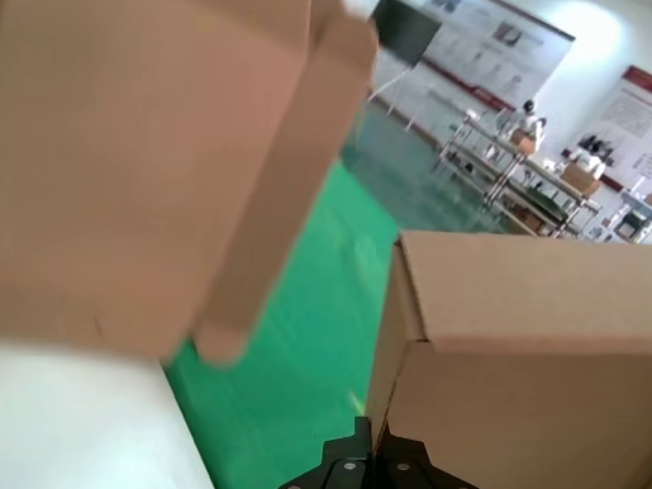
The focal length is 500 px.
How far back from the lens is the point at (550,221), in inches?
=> 183.5 inches
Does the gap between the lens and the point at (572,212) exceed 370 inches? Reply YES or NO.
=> NO
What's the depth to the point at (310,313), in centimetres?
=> 56.5 centimetres
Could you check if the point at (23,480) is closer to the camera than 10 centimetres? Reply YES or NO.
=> NO
